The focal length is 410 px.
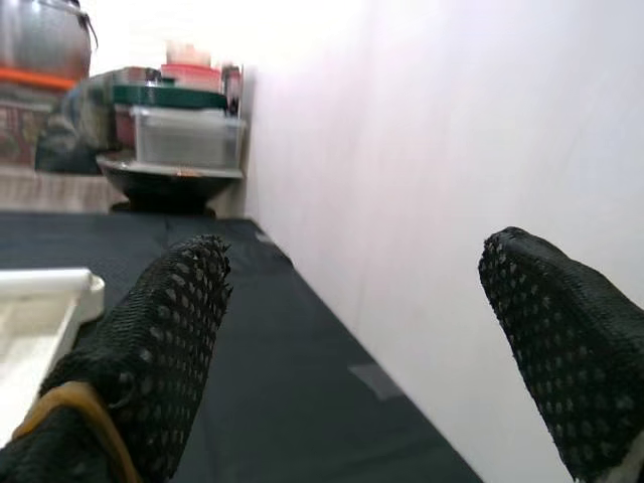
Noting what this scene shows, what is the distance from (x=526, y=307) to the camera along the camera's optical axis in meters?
0.081

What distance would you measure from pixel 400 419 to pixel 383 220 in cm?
21.2

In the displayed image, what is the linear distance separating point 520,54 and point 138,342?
338 mm

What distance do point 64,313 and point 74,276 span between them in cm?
3.6

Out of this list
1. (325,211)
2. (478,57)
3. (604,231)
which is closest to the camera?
(604,231)

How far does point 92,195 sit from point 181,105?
18.97 inches

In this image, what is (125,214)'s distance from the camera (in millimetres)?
851

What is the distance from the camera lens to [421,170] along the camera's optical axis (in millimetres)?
413

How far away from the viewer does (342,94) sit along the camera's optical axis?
587 millimetres

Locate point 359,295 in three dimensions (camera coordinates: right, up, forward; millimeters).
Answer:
(49, -71, 512)

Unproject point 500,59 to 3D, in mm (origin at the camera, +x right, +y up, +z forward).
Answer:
(142, 141, 323)

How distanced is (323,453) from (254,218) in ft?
2.315

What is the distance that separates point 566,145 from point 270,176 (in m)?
0.653

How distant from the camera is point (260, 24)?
100.0cm

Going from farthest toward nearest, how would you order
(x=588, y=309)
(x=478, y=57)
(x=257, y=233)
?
(x=257, y=233), (x=478, y=57), (x=588, y=309)

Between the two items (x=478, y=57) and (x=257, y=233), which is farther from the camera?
(x=257, y=233)

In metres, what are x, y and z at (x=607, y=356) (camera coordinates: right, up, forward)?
(0.043, -0.018, 0.061)

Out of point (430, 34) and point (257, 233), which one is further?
point (257, 233)

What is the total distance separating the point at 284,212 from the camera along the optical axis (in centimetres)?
78.0

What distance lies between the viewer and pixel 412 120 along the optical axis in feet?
1.415

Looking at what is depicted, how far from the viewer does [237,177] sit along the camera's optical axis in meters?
1.058

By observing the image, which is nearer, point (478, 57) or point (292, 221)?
point (478, 57)

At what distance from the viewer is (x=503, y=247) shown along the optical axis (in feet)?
0.292
